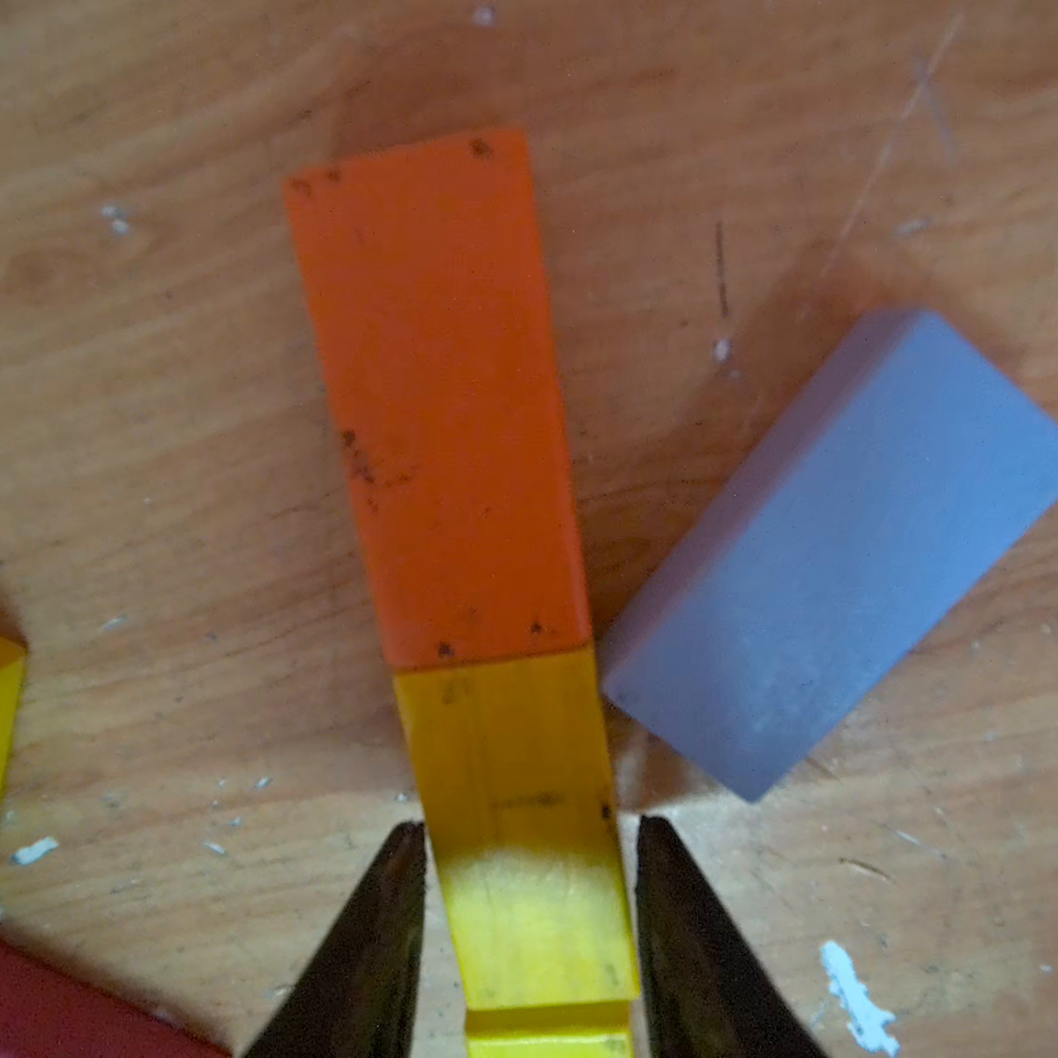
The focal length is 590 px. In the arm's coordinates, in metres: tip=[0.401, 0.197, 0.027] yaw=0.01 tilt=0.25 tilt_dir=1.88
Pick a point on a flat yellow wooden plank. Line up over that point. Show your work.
Flat yellow wooden plank: pixel (513, 761)
Spot straight below the gripper: (538, 853)
Gap right in the picture ≈ -0.004 m
Gap up in the picture ≈ 0.019 m
Picture right, in the arm's axes = (cos(yaw), sin(yaw)) = (cos(0.01), sin(0.01)) = (1.000, 0.010)
Picture up, in the arm's axes = (-sin(yaw), cos(yaw)) = (-0.010, 1.000)
Move = gap right * picture right + gap up * picture up = -0.004 * (1.000, 0.010) + 0.019 * (-0.010, 1.000) = (-0.004, 0.019) m
Goal = tip + move = (0.401, 0.197) + (-0.004, 0.019) = (0.397, 0.216) m
Distance to move = sqrt((-0.004)^2 + 0.019^2) = 0.019 m
Lined up before moving (within 0.02 m)? 0.019 < 0.02, so yes
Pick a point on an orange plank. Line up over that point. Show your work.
Orange plank: pixel (438, 395)
Spot straight below the gripper: (538, 853)
Gap right in the picture ≈ -0.013 m
Gap up in the picture ≈ 0.068 m
Picture right, in the arm's axes = (cos(yaw), sin(yaw)) = (cos(0.01), sin(0.01)) = (1.000, 0.010)
Picture up, in the arm's axes = (-sin(yaw), cos(yaw)) = (-0.010, 1.000)
Move = gap right * picture right + gap up * picture up = -0.013 * (1.000, 0.010) + 0.068 * (-0.010, 1.000) = (-0.014, 0.068) m
Goal = tip + move = (0.401, 0.197) + (-0.014, 0.068) = (0.387, 0.265) m
Distance to move = sqrt((-0.014)^2 + 0.068^2) = 0.069 m
Lined up before moving (within 0.02 m)? 0.069 >= 0.02, so no
